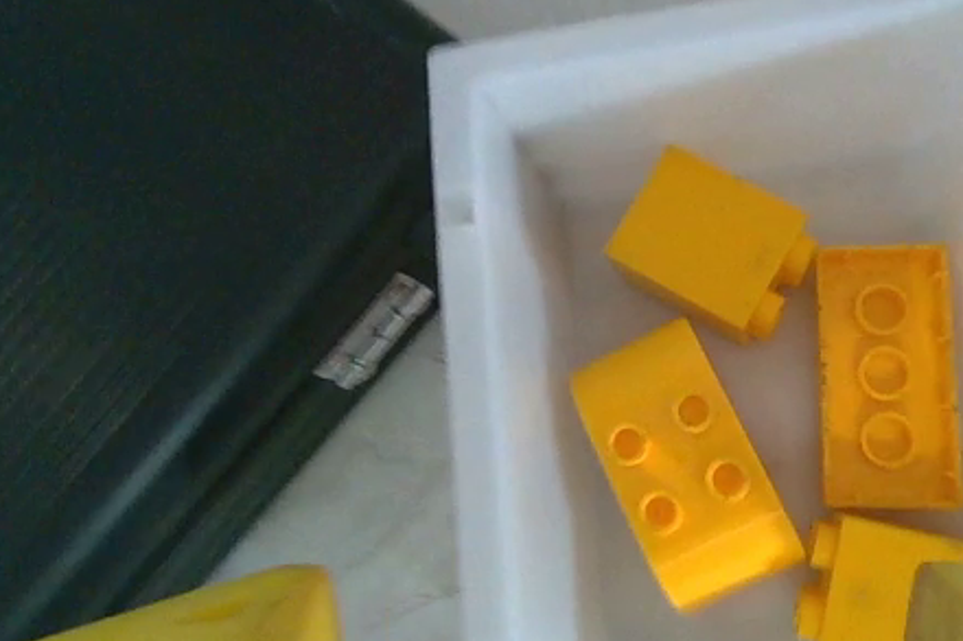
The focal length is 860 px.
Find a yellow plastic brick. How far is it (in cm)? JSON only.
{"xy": [686, 475], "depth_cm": 18.4}
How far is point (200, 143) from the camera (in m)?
0.191
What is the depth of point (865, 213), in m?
0.227
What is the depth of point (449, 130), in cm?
17.0
